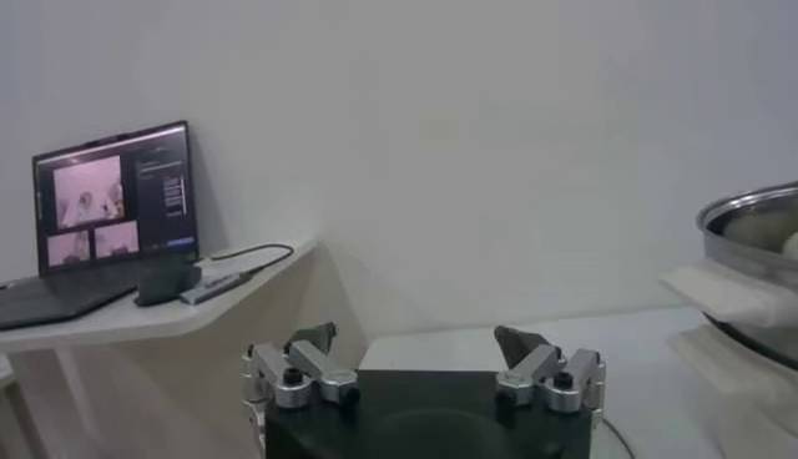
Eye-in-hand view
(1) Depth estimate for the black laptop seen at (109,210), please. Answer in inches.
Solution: about 30.5in
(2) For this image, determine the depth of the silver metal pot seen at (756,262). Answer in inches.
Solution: about 10.6in
